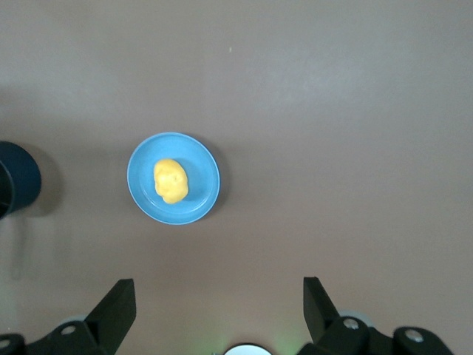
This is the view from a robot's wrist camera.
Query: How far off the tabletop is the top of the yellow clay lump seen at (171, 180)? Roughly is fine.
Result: 2 inches
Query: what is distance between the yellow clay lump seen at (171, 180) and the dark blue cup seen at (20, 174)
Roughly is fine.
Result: 13 inches
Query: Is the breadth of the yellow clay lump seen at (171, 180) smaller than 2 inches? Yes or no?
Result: no
